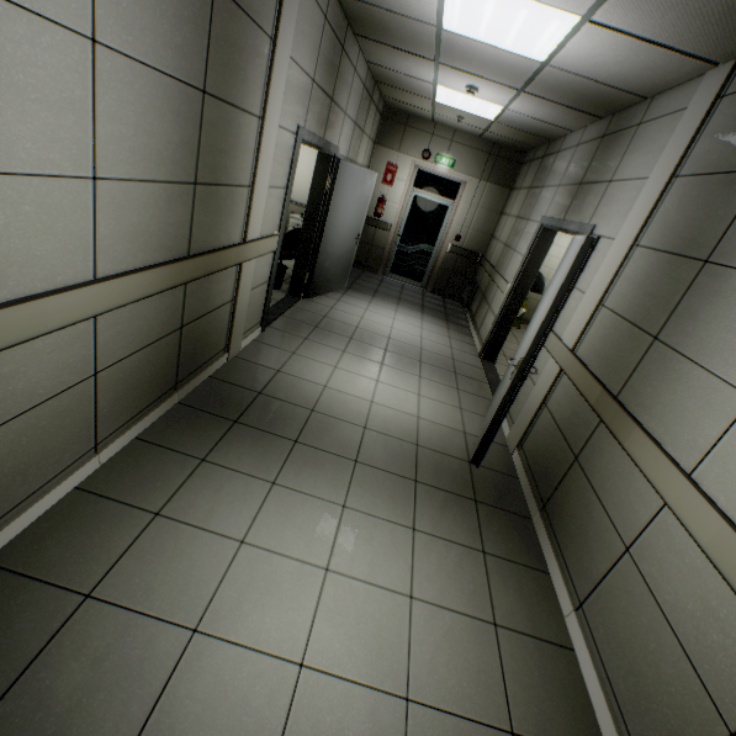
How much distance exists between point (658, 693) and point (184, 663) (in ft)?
6.66

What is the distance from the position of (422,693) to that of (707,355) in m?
2.17

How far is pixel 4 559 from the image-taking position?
5.91 ft

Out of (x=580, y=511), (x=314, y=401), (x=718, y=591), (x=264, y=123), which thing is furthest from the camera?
(x=314, y=401)

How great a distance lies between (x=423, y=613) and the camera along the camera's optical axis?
7.03ft

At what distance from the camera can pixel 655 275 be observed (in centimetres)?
264

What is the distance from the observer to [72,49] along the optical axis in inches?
56.9

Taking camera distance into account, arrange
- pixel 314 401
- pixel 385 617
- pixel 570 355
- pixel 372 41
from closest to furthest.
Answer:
pixel 385 617, pixel 570 355, pixel 314 401, pixel 372 41

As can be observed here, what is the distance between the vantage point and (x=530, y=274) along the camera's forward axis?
5.57m

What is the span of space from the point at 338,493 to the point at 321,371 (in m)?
1.77

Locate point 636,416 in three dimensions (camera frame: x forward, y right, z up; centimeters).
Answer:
(237, 163, -29)

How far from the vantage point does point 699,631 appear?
1593mm

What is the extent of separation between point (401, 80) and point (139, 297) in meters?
5.47

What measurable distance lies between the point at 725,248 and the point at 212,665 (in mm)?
3256

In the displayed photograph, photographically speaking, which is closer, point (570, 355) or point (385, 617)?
point (385, 617)

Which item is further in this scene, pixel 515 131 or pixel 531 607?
pixel 515 131

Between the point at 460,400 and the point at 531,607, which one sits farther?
the point at 460,400

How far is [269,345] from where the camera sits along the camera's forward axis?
4473 mm

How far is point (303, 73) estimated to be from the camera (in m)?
3.53

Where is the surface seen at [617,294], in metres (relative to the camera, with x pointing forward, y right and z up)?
(3.02, 1.92, 0.57)

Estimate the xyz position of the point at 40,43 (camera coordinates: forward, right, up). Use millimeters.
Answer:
(1332, -1086, 1075)

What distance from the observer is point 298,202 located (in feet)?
29.6

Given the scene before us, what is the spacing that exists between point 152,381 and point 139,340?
396 millimetres
